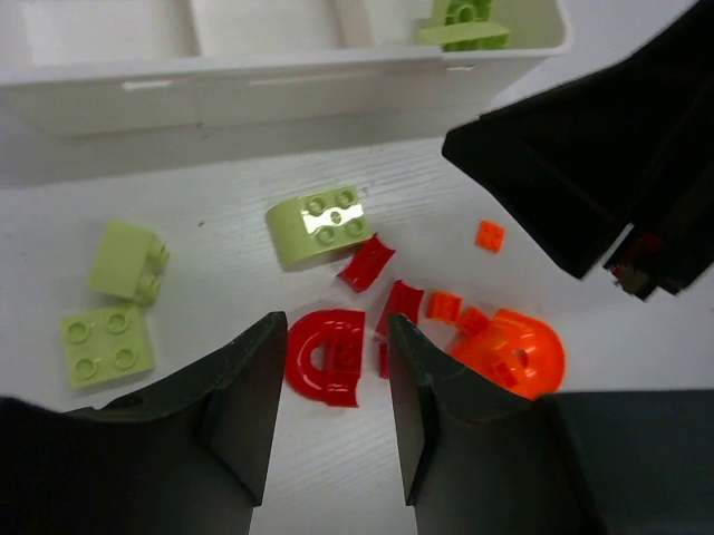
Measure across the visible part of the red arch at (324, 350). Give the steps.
Physical size ≈ 4.6 cm
Edge pixels: (320, 402), (328, 310)
Apparent size = √((328 - 320)² + (402 - 310)²) = 92 px
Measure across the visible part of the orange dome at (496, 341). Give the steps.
Physical size ≈ 6.5 cm
Edge pixels: (459, 323), (563, 375)
Apparent size = √((563 - 459)² + (375 - 323)²) = 116 px
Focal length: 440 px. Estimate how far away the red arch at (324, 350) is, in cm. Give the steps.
Distance from the camera = focal length · physical size / apparent size = 440 · 4.6 / 92 = 22.0 cm
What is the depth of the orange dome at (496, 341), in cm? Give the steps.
Distance from the camera = focal length · physical size / apparent size = 440 · 6.5 / 116 = 24.7 cm
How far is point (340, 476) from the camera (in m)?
0.23
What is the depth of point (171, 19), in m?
0.24
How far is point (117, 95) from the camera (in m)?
0.18
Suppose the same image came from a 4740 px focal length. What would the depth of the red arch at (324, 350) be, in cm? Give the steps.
Distance from the camera = focal length · physical size / apparent size = 4740 · 4.6 / 92 = 237.0 cm
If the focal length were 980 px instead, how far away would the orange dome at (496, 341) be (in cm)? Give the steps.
Distance from the camera = focal length · physical size / apparent size = 980 · 6.5 / 116 = 54.9 cm
